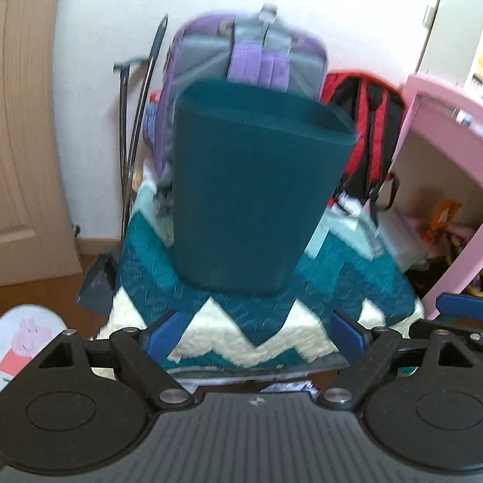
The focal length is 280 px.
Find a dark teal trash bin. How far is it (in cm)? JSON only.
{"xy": [252, 186], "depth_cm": 30.3}
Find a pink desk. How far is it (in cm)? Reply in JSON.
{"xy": [482, 149], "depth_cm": 44.0}
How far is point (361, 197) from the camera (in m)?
0.759
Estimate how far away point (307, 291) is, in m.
0.496
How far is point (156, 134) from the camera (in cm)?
52.5
